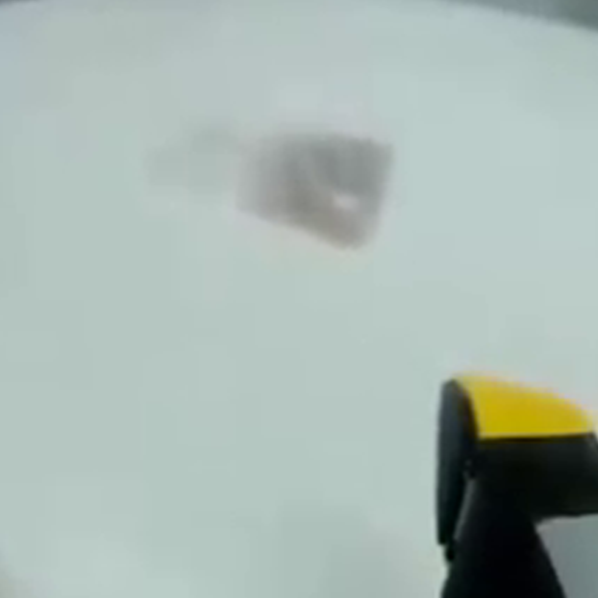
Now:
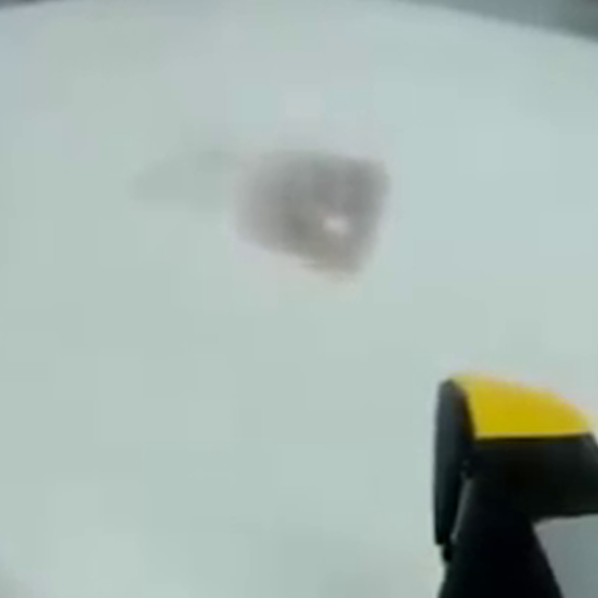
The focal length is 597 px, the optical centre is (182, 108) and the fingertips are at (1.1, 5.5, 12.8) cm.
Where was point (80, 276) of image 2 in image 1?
[86, 258]
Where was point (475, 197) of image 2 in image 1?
[477, 180]
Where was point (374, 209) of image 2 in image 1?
[379, 190]
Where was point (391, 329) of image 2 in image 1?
[395, 312]
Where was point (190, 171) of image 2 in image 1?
[191, 155]
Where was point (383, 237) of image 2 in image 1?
[385, 221]
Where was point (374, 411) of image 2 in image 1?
[376, 398]
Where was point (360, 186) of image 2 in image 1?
[365, 165]
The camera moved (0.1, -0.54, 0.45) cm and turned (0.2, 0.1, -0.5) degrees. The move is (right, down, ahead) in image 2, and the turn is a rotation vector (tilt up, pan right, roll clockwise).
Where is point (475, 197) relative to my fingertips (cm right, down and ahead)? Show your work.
Same point in image 1: (477, 180)
Lens distortion: too large to triangulate
Estimated depth ≈ 31.1 cm
Right of the camera ≈ 16.8 cm
Down from the camera ≈ 5.1 cm
From the fingertips = (right, down, depth) - fingertips = (16.8, 5.1, 31.1) - (1.1, 5.5, 12.8) = (15.7, -0.4, 18.3) cm
Would closing now pinch that exact spot? no
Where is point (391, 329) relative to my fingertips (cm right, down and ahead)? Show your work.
Same point in image 1: (395, 312)
Lens distortion: too large to triangulate
Estimated depth ≈ 21.2 cm
Right of the camera ≈ 8.2 cm
Down from the camera ≈ 8.7 cm
From the fingertips = (right, down, depth) - fingertips = (8.2, 8.7, 21.2) - (1.1, 5.5, 12.8) = (7.1, 3.2, 8.4) cm
Would closing now pinch that exact spot? no
